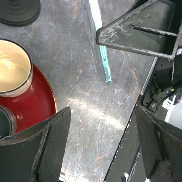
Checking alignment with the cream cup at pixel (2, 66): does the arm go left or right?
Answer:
That's left.
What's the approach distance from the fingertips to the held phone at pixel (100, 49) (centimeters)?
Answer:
6.1 centimeters in the pointing direction.
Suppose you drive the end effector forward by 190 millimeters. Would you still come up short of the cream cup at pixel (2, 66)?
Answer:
no
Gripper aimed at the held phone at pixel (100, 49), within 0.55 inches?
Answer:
no
